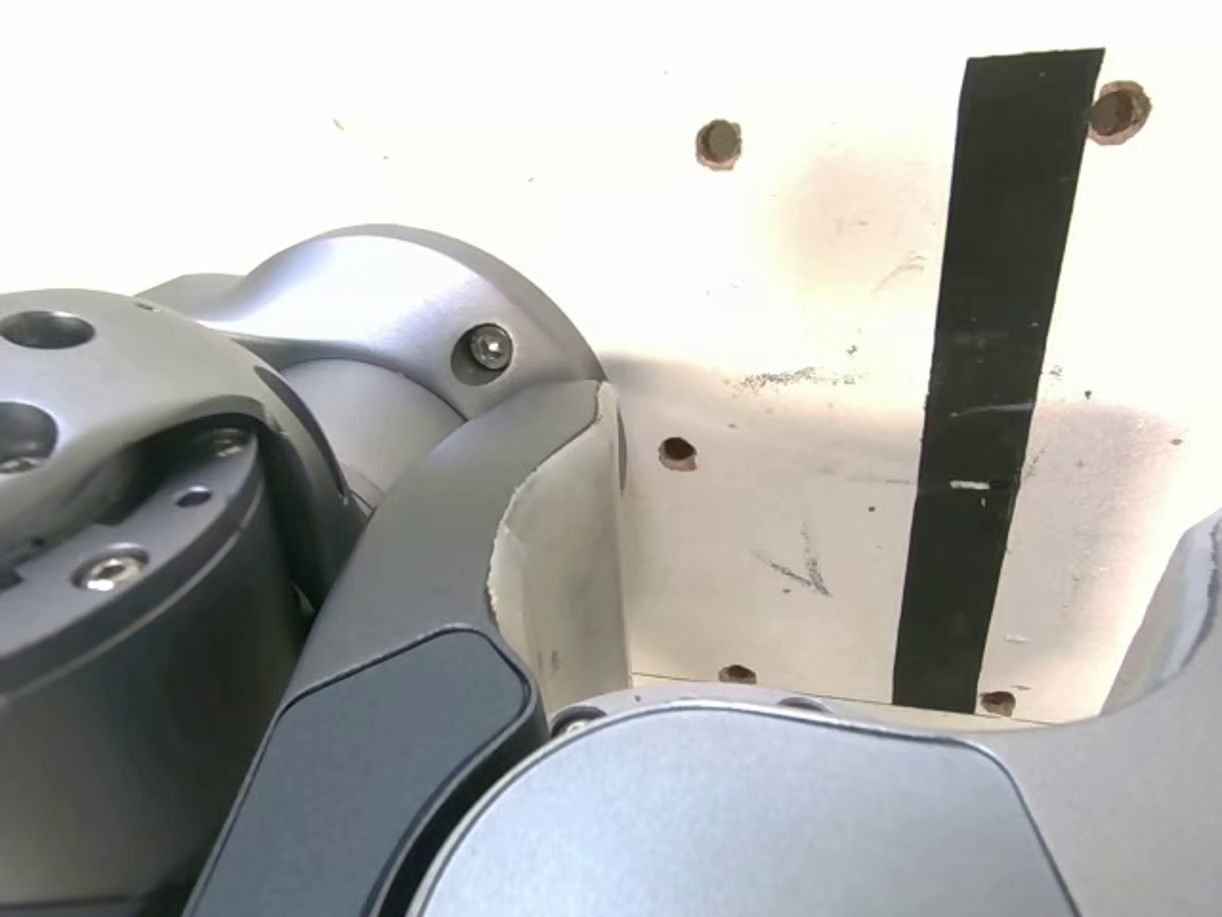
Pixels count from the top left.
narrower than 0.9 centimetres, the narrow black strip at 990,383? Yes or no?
No.
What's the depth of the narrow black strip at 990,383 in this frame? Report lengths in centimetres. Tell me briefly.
The z-distance from the camera to the narrow black strip at 990,383 is 14.6 centimetres.
